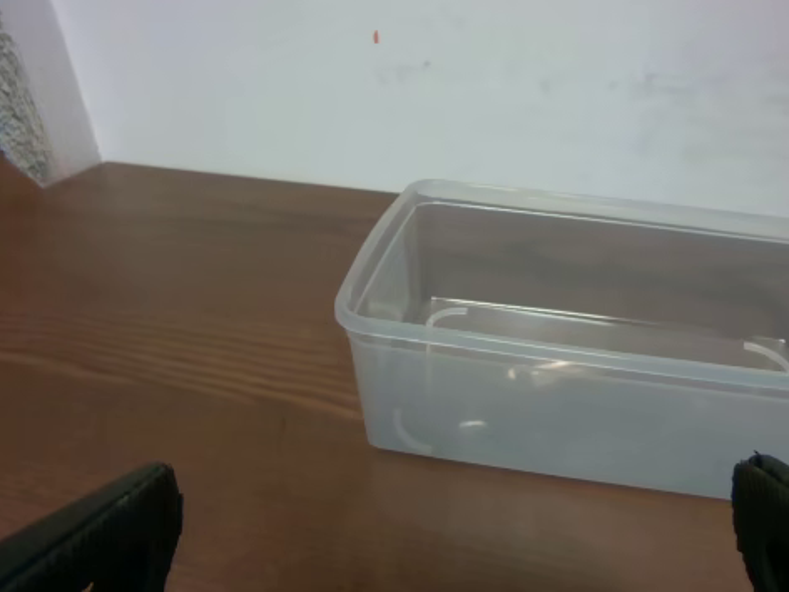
Right now, the box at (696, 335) is 0.38 m from the gripper tips.
